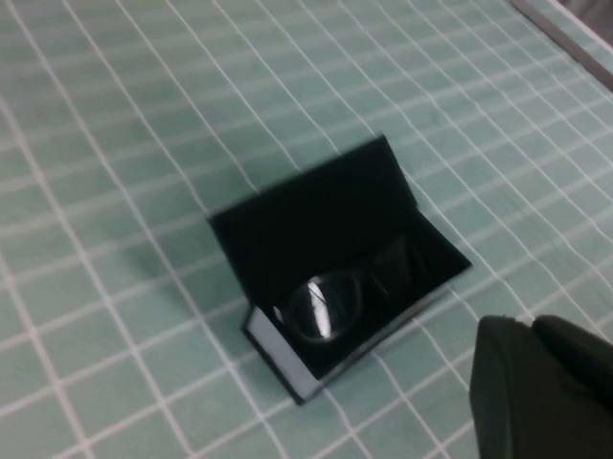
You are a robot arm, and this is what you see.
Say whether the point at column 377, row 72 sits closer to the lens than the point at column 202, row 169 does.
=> No.
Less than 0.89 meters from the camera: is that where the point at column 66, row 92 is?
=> Yes.
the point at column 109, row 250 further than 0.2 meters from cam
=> Yes.
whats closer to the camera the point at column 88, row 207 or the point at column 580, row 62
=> point at column 88, row 207
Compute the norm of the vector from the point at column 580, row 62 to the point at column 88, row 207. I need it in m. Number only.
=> 0.538
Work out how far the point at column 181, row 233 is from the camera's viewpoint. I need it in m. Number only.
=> 0.400
